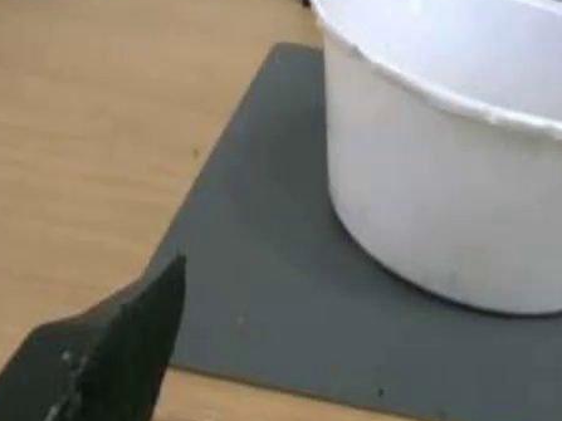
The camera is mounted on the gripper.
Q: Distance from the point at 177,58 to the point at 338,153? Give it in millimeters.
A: The distance is about 263 millimeters.
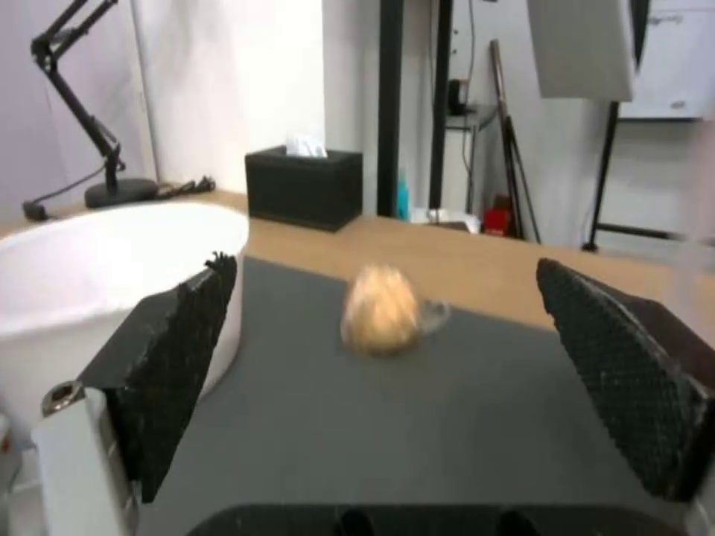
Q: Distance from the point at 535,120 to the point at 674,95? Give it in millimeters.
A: The distance is about 748 millimeters.
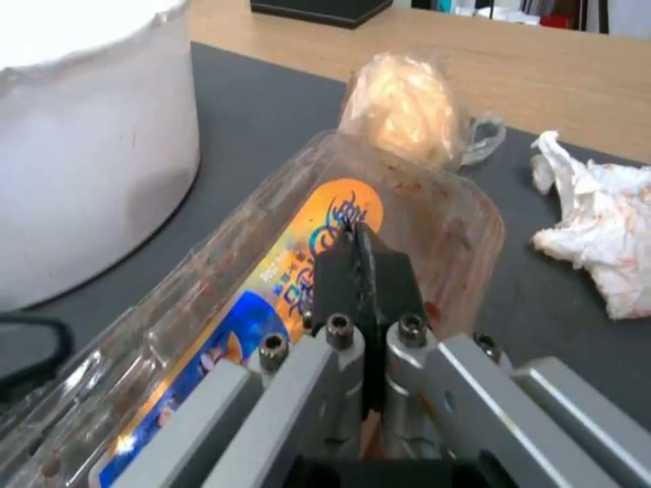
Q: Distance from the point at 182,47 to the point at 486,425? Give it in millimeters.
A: The distance is about 215 millimeters.
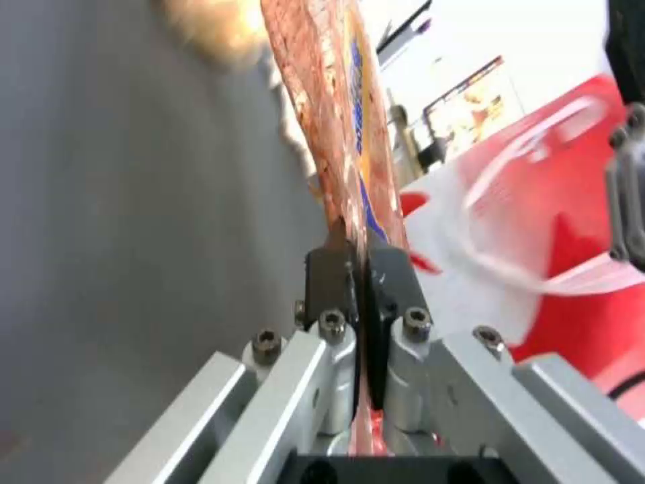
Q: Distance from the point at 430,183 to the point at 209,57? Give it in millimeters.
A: The distance is about 282 millimeters.
